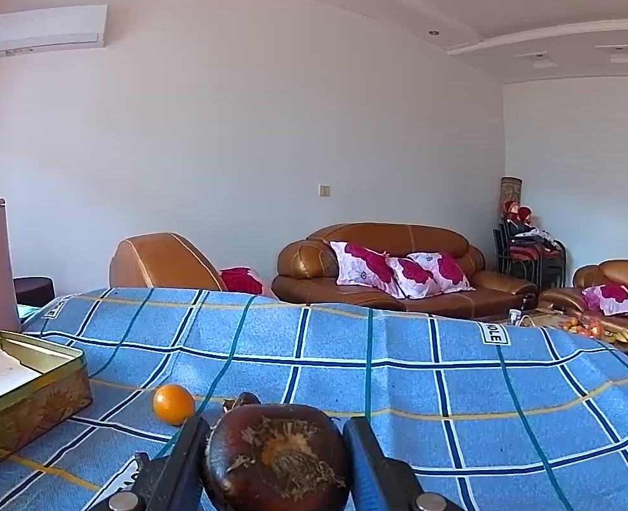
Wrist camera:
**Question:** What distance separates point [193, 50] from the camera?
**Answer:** 249.2cm, roughly.

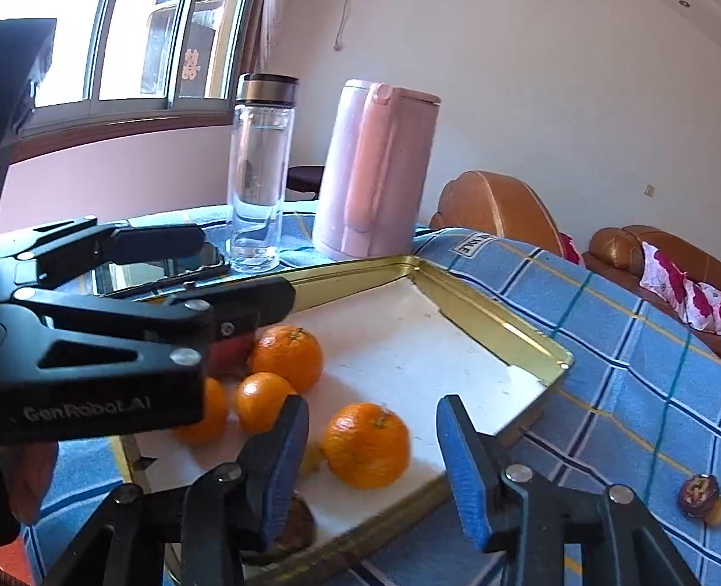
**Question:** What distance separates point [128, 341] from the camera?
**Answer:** 7.4cm, roughly.

